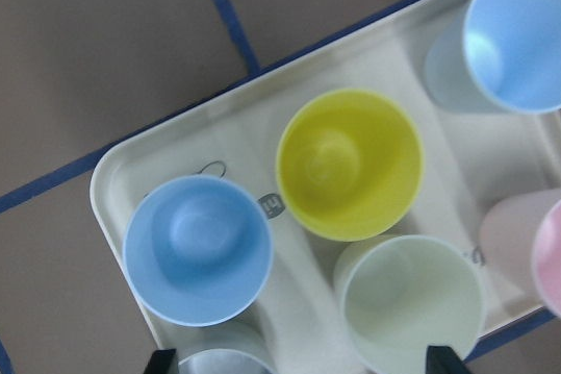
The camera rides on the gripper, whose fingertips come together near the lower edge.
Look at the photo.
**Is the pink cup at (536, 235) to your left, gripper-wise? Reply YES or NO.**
NO.

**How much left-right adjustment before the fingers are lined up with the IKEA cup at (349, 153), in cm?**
Right by 4.1 centimetres.

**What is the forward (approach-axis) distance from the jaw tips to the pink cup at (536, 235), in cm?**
9.5 centimetres.

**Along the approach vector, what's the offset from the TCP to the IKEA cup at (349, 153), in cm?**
15.2 centimetres.

